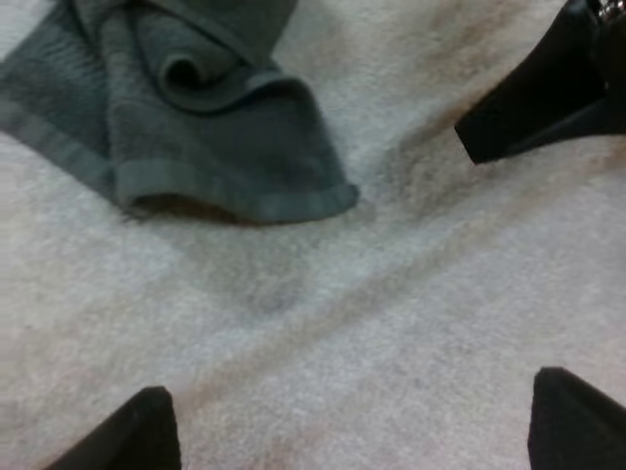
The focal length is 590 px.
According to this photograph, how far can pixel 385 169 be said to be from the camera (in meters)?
0.338

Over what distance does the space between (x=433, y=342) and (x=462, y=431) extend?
4.5 cm

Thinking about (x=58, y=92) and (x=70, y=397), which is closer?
(x=70, y=397)

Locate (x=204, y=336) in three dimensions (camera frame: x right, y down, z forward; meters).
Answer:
(-0.058, 0.044, 0.290)

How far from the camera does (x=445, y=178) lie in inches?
13.45

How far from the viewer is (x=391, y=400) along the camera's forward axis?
0.959 feet

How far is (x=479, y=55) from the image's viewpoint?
37.8 centimetres

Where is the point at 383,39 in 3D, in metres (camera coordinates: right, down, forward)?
(0.036, -0.128, 0.372)

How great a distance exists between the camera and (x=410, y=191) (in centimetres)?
33.5

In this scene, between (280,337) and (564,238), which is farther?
(564,238)

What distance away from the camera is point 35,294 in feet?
0.923

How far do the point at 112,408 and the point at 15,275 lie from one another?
0.078 m

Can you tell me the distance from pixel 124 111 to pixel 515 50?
0.800 feet

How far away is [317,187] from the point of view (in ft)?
1.064

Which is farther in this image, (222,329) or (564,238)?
(564,238)

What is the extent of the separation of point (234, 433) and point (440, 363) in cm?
10.7

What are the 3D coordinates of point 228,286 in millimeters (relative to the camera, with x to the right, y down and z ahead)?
(-49, 21, 300)

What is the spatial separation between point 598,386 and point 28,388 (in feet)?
0.911

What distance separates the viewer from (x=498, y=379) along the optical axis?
12.03 inches

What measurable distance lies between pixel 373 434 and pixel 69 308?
0.155m

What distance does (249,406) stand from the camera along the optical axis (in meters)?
0.280
